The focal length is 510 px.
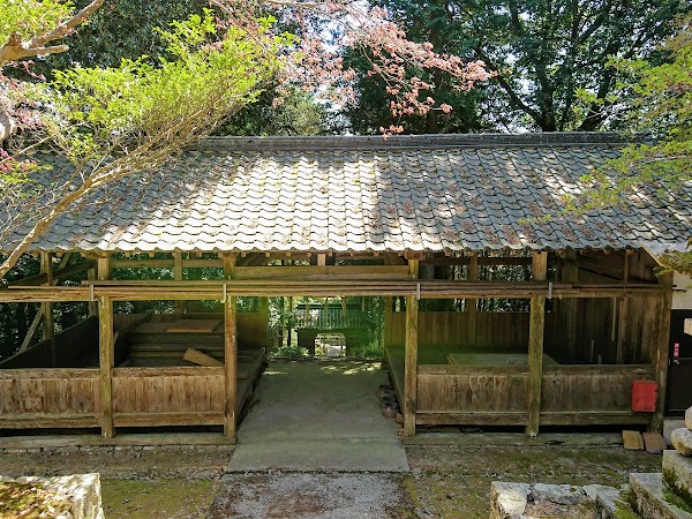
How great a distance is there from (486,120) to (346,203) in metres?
11.1

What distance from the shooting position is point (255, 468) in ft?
23.7

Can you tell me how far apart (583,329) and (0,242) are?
10.6 metres

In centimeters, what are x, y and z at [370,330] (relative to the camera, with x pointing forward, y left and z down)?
(1521, -72, 211)

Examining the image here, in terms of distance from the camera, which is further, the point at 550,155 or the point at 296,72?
the point at 550,155

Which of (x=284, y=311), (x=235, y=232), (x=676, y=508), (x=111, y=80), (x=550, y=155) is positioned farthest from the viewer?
(x=284, y=311)

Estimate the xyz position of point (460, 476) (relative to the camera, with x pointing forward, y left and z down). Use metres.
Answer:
(7.17, -1.59, 3.03)

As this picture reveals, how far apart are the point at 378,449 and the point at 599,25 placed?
14.2 meters

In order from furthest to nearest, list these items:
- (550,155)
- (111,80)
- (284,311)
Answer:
(284,311), (550,155), (111,80)

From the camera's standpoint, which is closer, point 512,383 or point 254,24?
point 254,24

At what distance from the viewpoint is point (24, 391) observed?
774 centimetres

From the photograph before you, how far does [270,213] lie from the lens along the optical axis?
7818 millimetres

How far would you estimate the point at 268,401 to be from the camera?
32.5 ft

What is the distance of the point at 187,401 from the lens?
7.94 metres

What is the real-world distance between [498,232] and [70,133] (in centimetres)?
637

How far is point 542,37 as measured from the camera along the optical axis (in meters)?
16.0

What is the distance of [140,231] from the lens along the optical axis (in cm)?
720

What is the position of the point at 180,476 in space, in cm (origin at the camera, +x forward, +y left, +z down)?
(709, 233, 305)

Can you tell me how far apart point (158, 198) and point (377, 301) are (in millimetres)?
8611

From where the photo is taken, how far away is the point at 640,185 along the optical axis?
28.8 feet

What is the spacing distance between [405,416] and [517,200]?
391 centimetres

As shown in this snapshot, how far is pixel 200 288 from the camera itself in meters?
7.67

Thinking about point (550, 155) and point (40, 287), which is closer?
point (40, 287)
